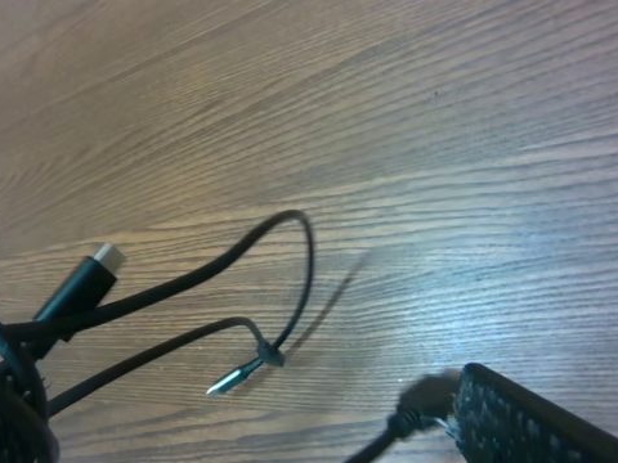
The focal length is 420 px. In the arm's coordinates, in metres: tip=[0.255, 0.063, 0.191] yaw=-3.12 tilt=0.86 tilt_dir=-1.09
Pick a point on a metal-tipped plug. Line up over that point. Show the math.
Metal-tipped plug: at (231, 380)
Spot straight below the gripper: (400, 372)
Offset right in the picture ≈ -0.126 m
Offset up in the picture ≈ -0.006 m
Picture right, in the arm's axes = (cos(yaw), sin(yaw)) = (cos(-3.12), sin(-3.12)) = (-1.000, -0.022)
Picture up, in the arm's axes = (-sin(yaw), cos(yaw)) = (0.022, -1.000)
Move = offset right * picture right + offset up * picture up = -0.126 * (-1.000, -0.022) + (-0.006) * (0.022, -1.000) = (0.126, 0.009) m
New position = tip + move = (0.255, 0.063) + (0.126, 0.009) = (0.381, 0.072) m
Distance to move = sqrt(0.126^2 + 0.009^2) = 0.126 m
Lined up to begin with (within 0.02 m)? 0.126 >= 0.02, so no
